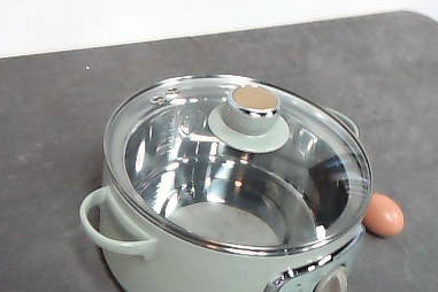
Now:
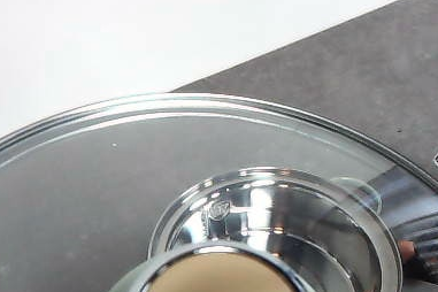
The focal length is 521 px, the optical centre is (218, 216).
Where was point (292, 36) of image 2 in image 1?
[283, 18]
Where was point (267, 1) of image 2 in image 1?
out of view
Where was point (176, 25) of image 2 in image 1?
out of view
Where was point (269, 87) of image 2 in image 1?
[254, 56]
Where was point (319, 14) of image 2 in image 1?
[311, 2]
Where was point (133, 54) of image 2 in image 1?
out of view
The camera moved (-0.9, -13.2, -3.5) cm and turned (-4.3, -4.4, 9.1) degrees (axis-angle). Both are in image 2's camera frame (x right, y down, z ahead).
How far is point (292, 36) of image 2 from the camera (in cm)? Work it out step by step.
Same point in image 1: (283, 18)
Lens distortion: small
Without the rotation = (283, 18) rotated by (4.3, 4.4, -9.1) degrees = (290, -42)
Shift in y = -42 - 36 = -78 px
Pixels from centre = -42 - 216 = -258 px
Depth = (focal length * move down - pixels from centre * move ahead) / shift = (521 * (-13.2) - (-258) * (-3.5)) / (-78) = (-6877.2 - 903) / (-78) = -7780.2 / (-78) = 99.7 cm
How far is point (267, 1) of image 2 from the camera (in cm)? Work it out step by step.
Same point in image 1: out of view, so can't triangulate
Depth by eye: about 91.2 cm
